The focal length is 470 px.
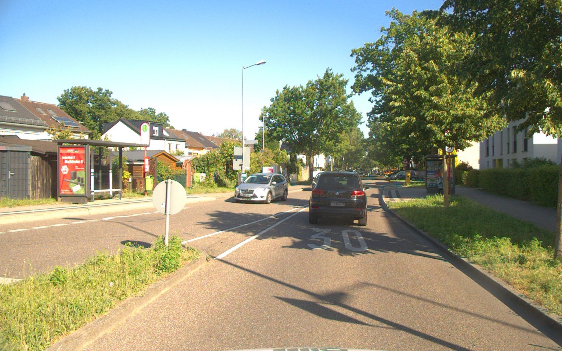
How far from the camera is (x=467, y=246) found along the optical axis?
9256 mm

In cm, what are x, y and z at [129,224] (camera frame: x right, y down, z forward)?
(-431, 137, 1308)

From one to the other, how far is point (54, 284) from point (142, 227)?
23.3ft

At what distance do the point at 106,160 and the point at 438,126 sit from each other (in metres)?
15.6

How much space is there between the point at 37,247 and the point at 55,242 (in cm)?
58

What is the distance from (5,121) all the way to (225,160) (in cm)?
1979

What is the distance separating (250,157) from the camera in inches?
1367

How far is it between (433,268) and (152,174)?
2328cm

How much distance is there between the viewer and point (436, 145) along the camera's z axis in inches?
697

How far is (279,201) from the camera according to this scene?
24.0 metres

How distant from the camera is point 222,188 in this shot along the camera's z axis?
32.7 metres

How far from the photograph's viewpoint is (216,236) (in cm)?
1114

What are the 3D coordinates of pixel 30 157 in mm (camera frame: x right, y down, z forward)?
(-9849, -565, 18218)

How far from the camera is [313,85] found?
58.9 metres

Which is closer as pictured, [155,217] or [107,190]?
[155,217]

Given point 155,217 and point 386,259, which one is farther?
point 155,217

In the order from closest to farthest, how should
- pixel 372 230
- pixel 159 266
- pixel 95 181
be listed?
pixel 159 266, pixel 372 230, pixel 95 181

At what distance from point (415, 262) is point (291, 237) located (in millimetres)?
3685

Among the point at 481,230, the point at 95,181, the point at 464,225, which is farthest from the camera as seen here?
the point at 95,181

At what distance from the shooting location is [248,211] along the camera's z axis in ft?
59.6

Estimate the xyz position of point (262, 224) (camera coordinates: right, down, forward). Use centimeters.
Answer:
(-68, 147, 1420)

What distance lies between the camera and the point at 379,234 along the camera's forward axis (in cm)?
1262

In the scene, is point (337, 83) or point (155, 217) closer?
point (155, 217)
